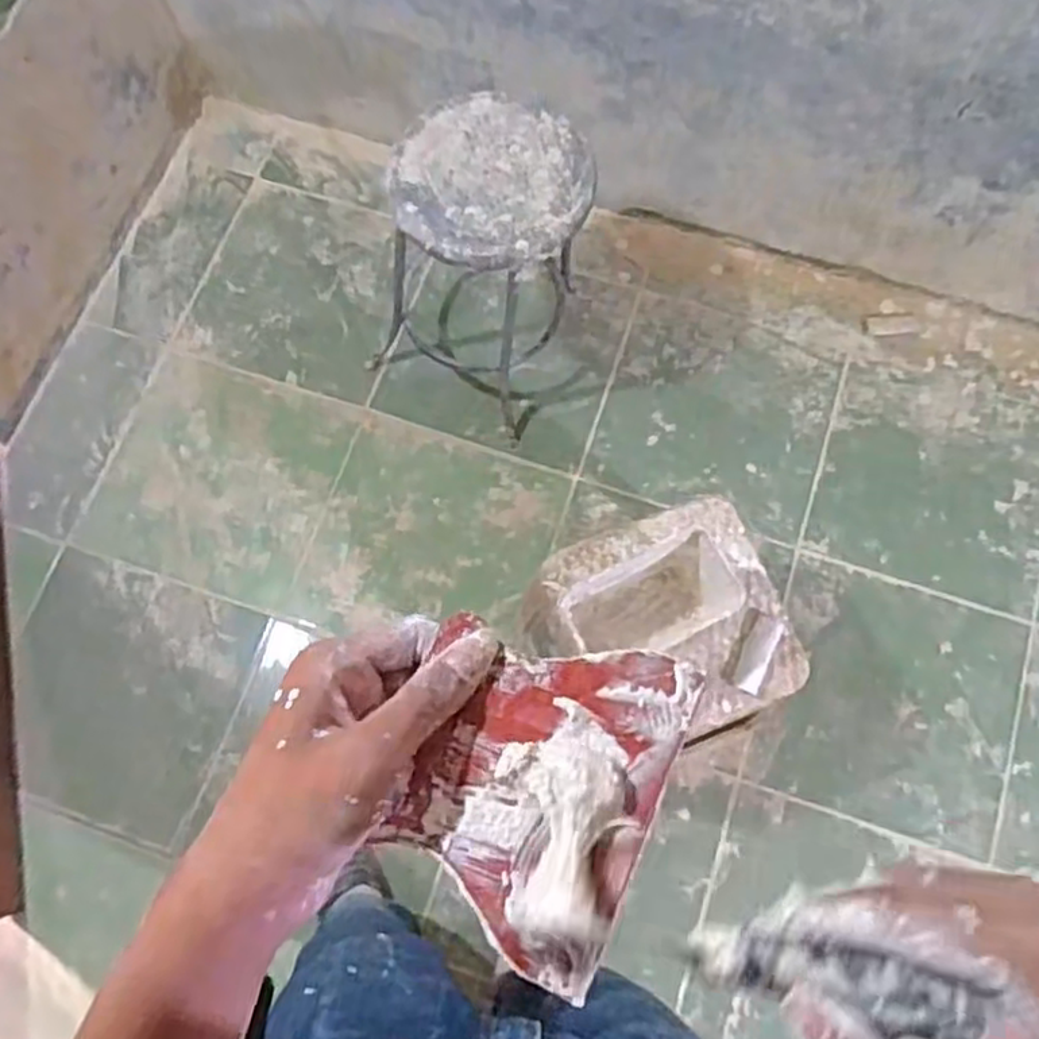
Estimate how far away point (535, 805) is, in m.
0.31
